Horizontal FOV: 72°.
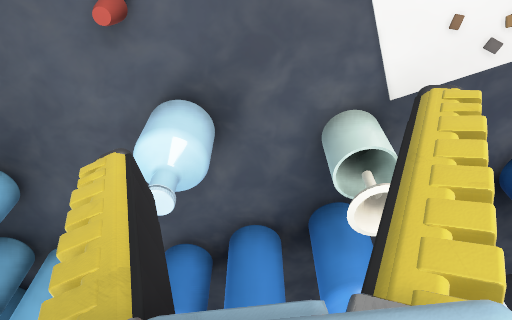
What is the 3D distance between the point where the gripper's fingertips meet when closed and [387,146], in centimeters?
23.9

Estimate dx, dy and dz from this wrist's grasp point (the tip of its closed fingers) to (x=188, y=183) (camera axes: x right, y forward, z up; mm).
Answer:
(-73, 214, -27)

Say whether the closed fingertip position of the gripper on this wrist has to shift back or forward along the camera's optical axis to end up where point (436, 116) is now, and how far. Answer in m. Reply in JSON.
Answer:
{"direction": "back", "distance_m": 0.037}

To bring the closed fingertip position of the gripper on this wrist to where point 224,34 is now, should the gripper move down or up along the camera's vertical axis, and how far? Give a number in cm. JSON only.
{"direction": "up", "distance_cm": 12.0}

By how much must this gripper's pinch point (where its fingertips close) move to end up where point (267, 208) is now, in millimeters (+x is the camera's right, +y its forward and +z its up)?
(10, 346, -70)

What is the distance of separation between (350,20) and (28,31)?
0.315 meters

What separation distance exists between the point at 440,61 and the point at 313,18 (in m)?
0.140

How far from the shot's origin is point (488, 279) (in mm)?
58

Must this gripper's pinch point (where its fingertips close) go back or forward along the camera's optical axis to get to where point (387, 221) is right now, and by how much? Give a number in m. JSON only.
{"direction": "back", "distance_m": 0.063}

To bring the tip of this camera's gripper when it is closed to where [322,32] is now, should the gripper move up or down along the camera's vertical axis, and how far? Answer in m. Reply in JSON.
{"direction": "up", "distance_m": 0.122}

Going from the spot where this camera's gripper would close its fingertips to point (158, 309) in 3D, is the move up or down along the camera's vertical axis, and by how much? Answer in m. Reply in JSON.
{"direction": "down", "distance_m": 0.040}

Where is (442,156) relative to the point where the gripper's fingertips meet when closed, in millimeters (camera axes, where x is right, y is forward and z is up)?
(40, -53, -3)

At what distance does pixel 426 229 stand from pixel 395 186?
0.057ft

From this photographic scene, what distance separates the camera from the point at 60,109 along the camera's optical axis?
39.9cm

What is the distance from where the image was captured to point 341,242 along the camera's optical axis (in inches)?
16.48

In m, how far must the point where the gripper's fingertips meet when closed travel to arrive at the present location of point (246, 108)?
0.264

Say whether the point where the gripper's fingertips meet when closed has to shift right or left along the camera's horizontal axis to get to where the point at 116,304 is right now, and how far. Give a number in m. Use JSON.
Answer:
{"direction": "left", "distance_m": 0.035}

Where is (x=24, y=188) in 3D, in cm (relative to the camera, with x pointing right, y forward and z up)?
(-30.3, 46.6, -3.7)

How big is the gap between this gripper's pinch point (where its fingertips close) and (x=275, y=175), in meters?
0.314

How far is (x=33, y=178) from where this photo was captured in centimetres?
45.6
